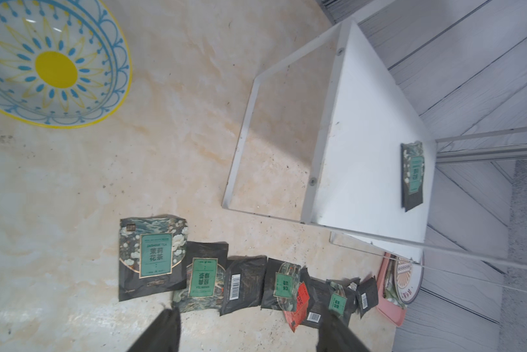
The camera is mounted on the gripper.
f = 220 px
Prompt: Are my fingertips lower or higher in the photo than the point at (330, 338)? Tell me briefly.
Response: The fingertips are higher in the photo.

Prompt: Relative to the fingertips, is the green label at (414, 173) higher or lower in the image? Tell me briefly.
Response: The green label at (414, 173) is higher in the image.

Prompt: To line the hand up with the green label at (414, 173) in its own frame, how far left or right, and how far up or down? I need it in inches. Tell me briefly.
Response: Shift 9.4 inches to the right and 1.1 inches down.

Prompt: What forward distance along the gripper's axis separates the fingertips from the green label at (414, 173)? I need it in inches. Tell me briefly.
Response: 8.6 inches.

